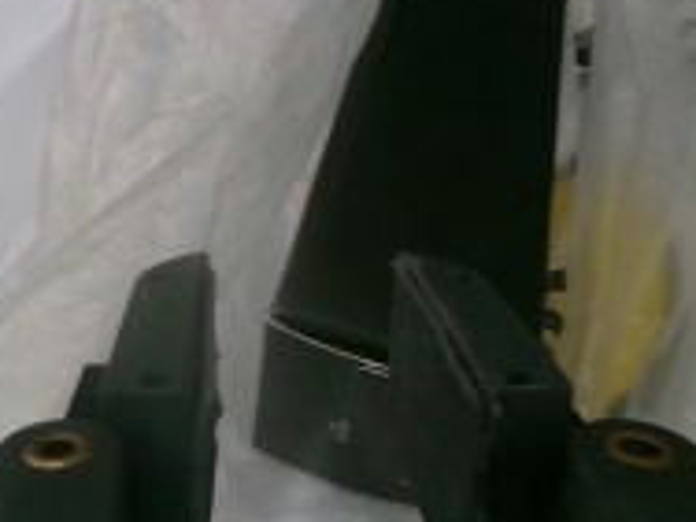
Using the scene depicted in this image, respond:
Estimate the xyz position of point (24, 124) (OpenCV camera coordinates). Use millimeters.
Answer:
(-102, -43, 242)

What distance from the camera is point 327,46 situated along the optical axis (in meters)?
0.194

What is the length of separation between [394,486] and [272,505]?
0.089 feet

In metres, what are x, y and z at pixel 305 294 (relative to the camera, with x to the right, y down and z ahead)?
(-0.008, 0.006, 0.145)

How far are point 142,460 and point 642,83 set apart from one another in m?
0.210

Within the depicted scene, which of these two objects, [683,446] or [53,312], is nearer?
[683,446]

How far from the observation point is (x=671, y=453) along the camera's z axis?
2.89 inches

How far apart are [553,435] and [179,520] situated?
0.035 m

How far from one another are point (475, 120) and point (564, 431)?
0.389 ft

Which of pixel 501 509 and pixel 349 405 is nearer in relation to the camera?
pixel 501 509

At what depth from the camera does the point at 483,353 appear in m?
0.084

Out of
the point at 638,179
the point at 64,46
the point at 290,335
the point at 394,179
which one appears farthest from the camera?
the point at 64,46

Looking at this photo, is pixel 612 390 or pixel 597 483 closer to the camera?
pixel 597 483

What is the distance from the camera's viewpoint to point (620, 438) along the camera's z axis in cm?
7.5

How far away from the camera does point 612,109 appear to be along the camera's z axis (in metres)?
0.236

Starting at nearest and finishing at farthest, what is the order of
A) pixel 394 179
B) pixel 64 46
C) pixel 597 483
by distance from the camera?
pixel 597 483, pixel 394 179, pixel 64 46

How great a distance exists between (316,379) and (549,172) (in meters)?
0.070

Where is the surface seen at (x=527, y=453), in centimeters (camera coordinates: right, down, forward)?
(1.6, 1.8, 7.7)

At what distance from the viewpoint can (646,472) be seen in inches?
2.78

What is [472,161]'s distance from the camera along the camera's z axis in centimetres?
17.8

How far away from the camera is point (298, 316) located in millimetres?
141

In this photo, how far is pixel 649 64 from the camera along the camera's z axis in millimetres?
248

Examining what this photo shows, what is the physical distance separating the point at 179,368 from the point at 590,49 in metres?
0.213
